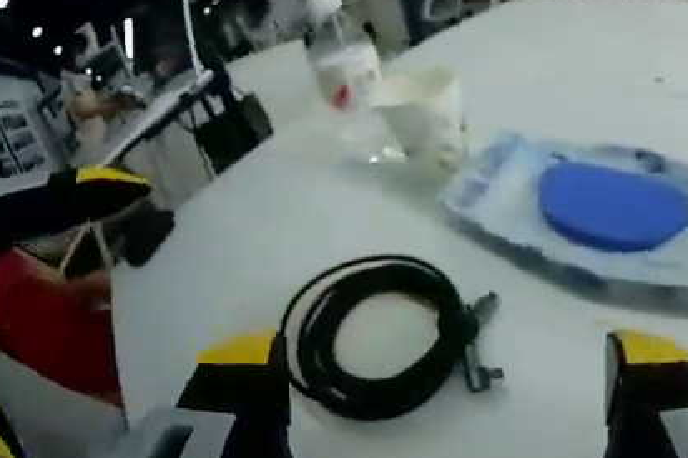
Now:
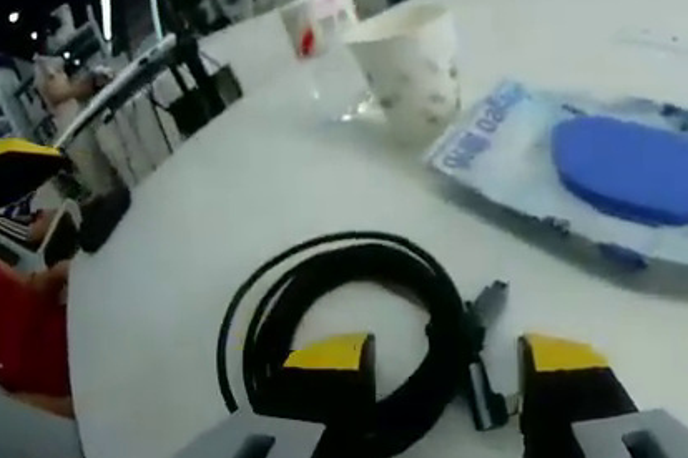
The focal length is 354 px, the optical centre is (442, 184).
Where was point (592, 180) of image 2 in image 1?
[566, 216]
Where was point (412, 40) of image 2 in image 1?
[429, 104]
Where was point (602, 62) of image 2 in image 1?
[592, 108]
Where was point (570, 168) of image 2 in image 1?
[551, 207]
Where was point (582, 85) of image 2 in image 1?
[572, 131]
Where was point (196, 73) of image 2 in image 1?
[227, 103]
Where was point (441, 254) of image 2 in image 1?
[448, 271]
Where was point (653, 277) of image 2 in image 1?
[612, 292]
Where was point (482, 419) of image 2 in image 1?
[473, 383]
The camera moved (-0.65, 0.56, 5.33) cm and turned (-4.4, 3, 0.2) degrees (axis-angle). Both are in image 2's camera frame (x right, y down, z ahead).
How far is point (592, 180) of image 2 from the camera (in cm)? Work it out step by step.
In image 1: (566, 216)
Lens distortion: too large to triangulate
Estimated depth ≈ 15.6 cm
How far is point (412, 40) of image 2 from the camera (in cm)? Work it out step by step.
In image 1: (429, 104)
Lens distortion: too large to triangulate
Estimated depth ≈ 18.8 cm
